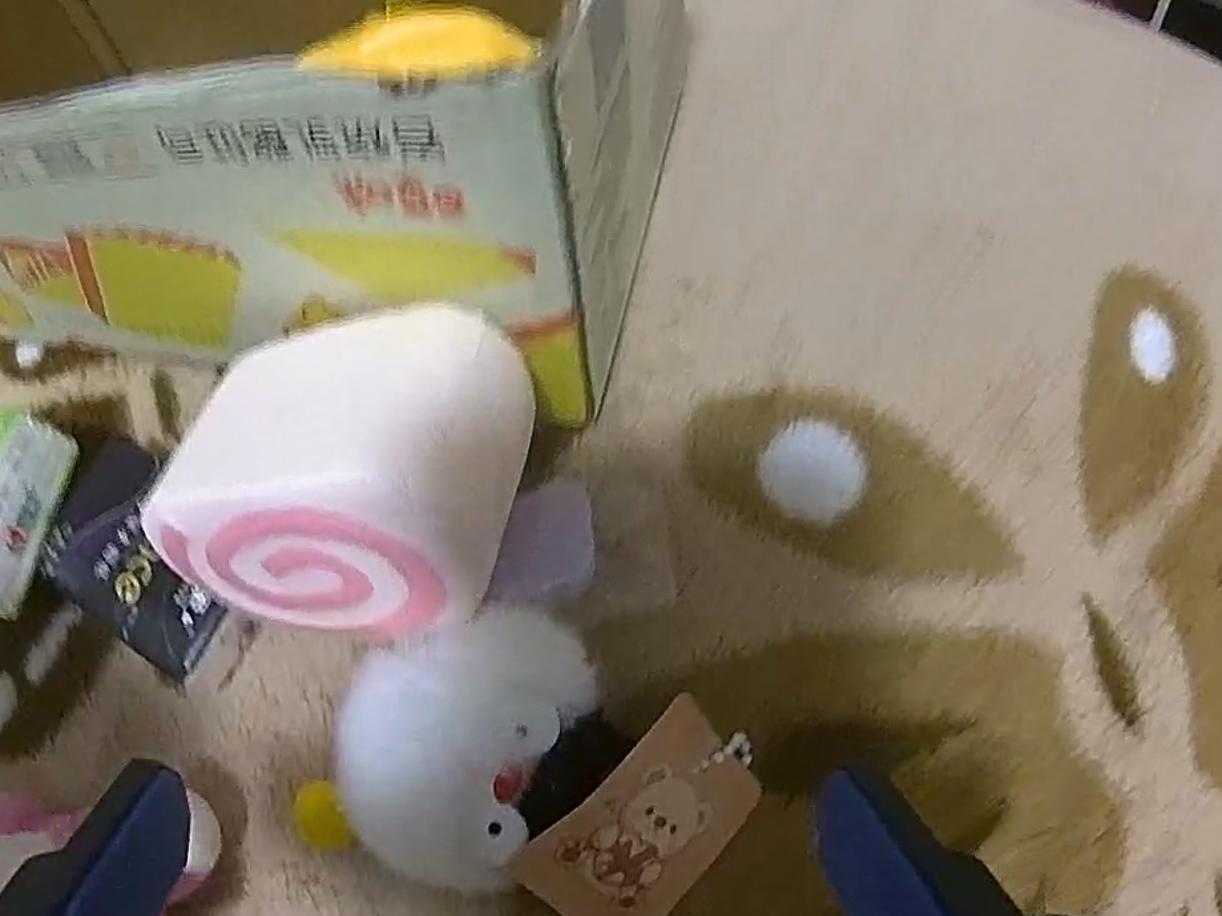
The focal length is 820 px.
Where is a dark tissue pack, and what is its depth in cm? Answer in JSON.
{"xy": [104, 567], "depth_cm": 19.8}
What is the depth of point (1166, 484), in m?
0.17
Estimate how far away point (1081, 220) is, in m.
0.20
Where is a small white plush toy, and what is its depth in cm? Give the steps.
Pixel: (451, 717)
Edges: (348, 691), (530, 775)
Apparent size = sqrt((530 - 348)^2 + (775 - 691)^2) = 200 px
Real size: about 3.9 cm
Depth = focal length * real size / apparent size = 820 * 3.9 / 200 = 16.0 cm
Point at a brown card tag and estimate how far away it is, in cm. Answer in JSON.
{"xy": [621, 862], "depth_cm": 15.7}
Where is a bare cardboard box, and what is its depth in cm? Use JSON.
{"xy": [89, 141], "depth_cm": 13.1}
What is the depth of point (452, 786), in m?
0.15
